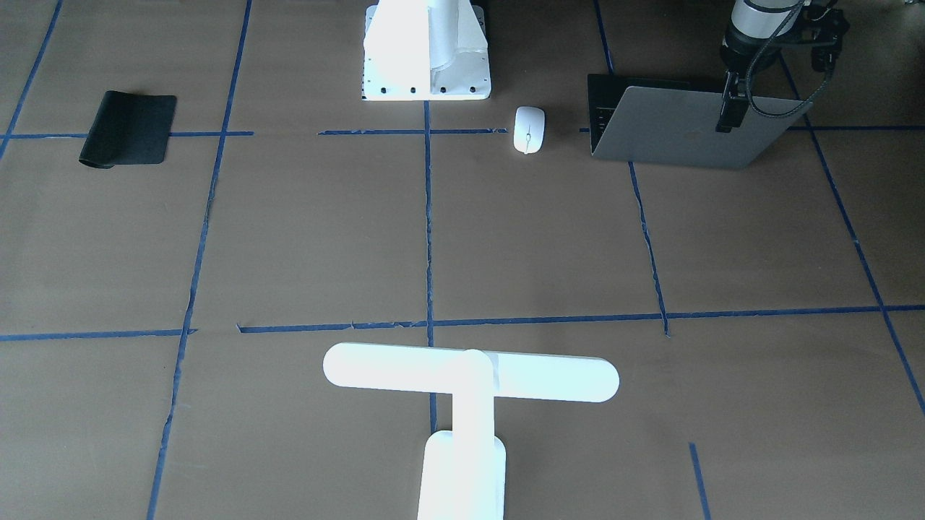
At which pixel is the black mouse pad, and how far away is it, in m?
(152, 115), 0.982 m
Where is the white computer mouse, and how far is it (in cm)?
(528, 137), 97.2 cm
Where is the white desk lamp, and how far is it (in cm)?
(464, 468), 42.5 cm
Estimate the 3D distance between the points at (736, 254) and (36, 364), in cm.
118.8
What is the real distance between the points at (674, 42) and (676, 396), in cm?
79.7
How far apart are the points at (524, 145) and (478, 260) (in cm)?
25.4
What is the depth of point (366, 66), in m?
1.054
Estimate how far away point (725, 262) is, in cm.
91.1
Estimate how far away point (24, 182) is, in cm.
90.8
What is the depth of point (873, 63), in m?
1.134
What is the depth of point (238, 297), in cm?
84.1
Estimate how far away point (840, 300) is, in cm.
88.5
